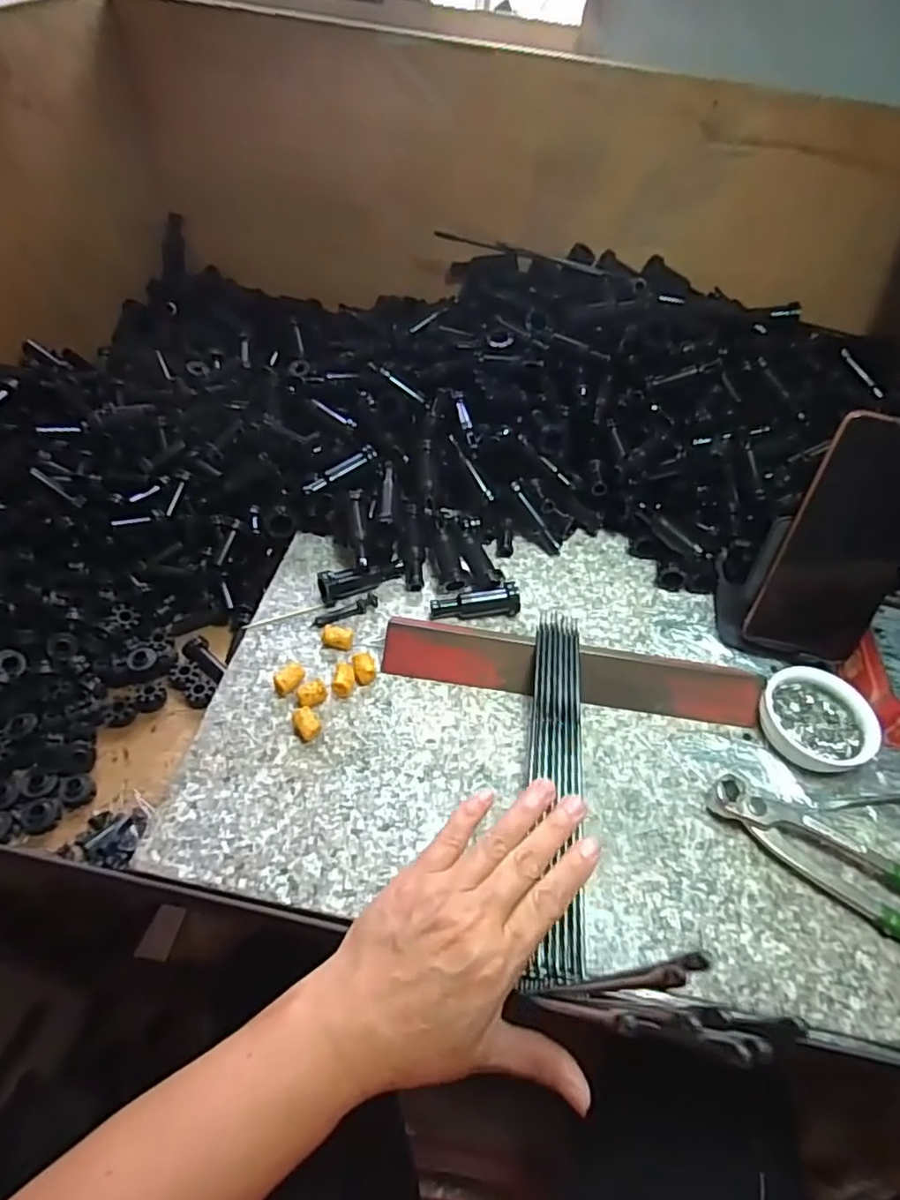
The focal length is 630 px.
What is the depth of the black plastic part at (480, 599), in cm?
46.8
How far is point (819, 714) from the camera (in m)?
0.413
